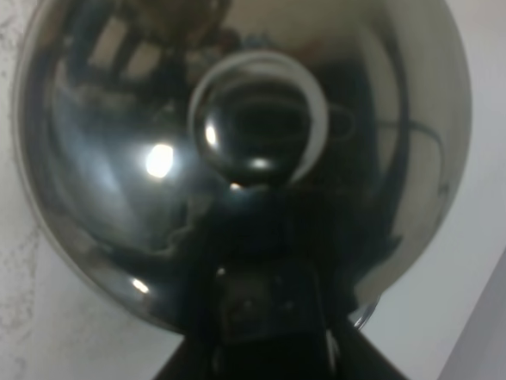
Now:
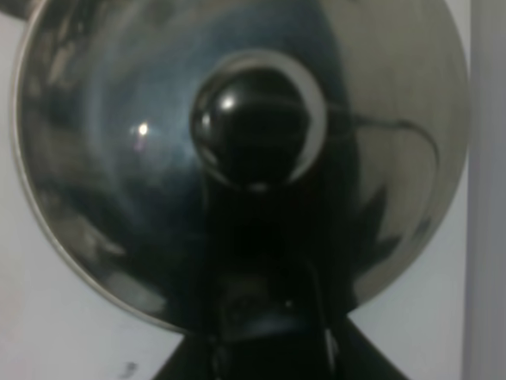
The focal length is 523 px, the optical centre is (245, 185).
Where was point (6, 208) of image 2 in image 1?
[147, 358]
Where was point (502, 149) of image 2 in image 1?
[494, 285]
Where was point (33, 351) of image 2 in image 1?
out of view
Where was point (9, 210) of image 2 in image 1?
[149, 360]
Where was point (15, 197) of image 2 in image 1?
[156, 350]
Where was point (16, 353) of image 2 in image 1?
out of view
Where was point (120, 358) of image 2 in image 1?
out of view
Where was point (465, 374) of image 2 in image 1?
out of view
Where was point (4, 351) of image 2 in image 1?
out of view
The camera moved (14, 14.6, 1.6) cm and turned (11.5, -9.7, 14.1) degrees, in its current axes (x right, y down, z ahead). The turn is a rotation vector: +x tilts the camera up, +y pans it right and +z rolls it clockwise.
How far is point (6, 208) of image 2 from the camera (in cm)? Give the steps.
In image 1: (147, 358)
Lens distortion: small
Without the rotation = (147, 358) rotated by (-11.5, 9.7, -14.1) degrees = (293, 491)
Parallax in x = 293 - 6 = 287 px
Pixels from centre = 293 - 245 = 48 px
Depth = (focal length × move right - pixels from centre × move ahead) / parallax = (523 × 14 - 48 × 1.6) / 287 = (7322 - 76.8) / 287 = 7245.2 / 287 = 25.2 cm
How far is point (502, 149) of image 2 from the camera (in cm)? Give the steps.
In image 1: (494, 285)
Lens distortion: small
Without the rotation = (494, 285) rotated by (-11.5, 9.7, -14.1) degrees = (665, 328)
Parallax in y = 328 - 149 = 179 px
Pixels from centre = 328 - 185 = 143 px
Depth = (focal length × move down - pixels from centre × move ahead) / parallax = (523 × 14.6 - 143 × 1.6) / 179 = (7635.8 - 228.8) / 179 = 7407 / 179 = 41.4 cm
